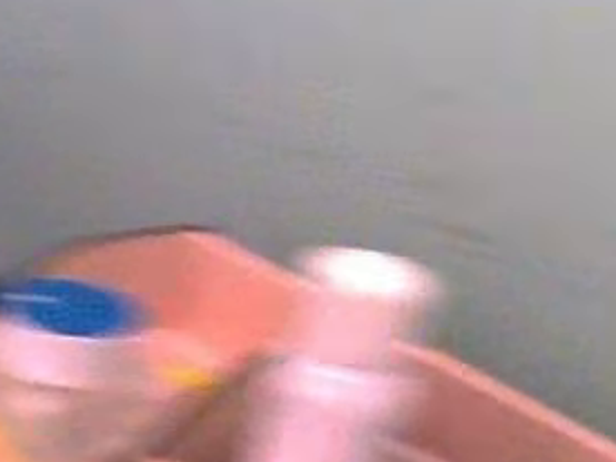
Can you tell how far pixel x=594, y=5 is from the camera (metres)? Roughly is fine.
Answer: 0.39 m.
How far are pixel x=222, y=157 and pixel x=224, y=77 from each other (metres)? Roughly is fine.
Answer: 0.05 m.
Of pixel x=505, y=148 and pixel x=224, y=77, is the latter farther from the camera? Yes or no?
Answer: Yes.
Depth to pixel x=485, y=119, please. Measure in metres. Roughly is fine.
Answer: 0.42 m.
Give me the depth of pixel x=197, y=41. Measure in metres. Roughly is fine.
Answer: 0.51 m.
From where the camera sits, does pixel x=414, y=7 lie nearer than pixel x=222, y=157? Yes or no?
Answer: Yes.
